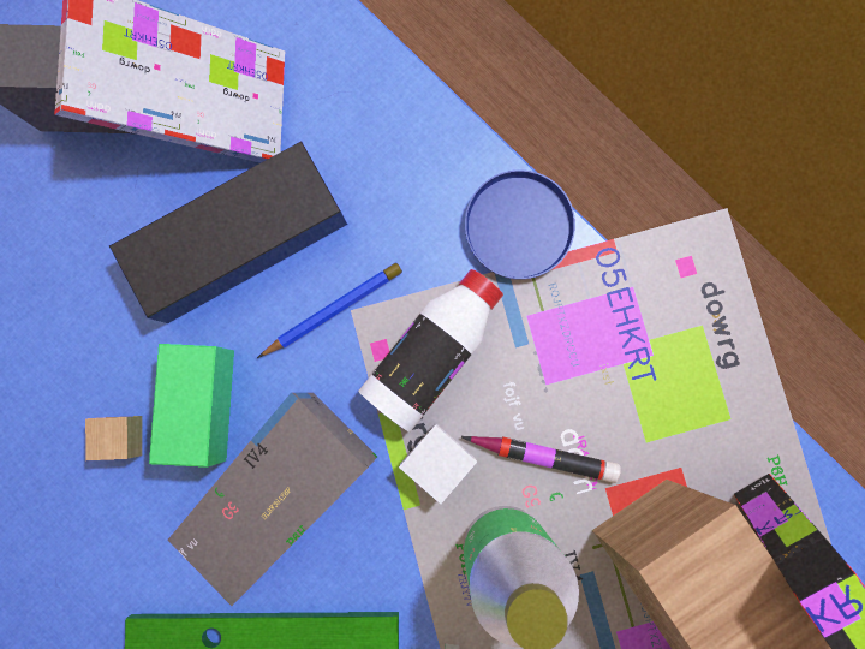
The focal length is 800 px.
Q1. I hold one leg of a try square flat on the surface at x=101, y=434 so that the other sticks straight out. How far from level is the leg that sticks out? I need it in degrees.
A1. 90°

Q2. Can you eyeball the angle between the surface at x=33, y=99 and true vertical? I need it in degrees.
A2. 0°

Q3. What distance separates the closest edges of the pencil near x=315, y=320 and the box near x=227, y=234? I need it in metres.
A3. 0.044 m

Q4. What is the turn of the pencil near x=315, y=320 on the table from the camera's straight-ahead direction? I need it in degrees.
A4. 60°

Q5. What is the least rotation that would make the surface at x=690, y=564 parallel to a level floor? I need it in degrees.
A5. 0°

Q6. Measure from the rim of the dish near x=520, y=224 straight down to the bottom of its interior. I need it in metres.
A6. 0.010 m

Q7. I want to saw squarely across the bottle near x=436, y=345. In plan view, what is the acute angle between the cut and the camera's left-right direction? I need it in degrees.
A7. 41°

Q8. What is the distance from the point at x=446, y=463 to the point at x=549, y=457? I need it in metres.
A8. 0.077 m

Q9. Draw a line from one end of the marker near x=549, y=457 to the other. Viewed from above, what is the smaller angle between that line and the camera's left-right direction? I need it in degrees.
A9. 13°

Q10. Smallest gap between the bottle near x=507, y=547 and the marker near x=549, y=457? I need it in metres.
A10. 0.033 m

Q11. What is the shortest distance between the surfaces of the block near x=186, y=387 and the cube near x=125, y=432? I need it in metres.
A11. 0.023 m

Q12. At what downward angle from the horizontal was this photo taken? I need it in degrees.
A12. 85°

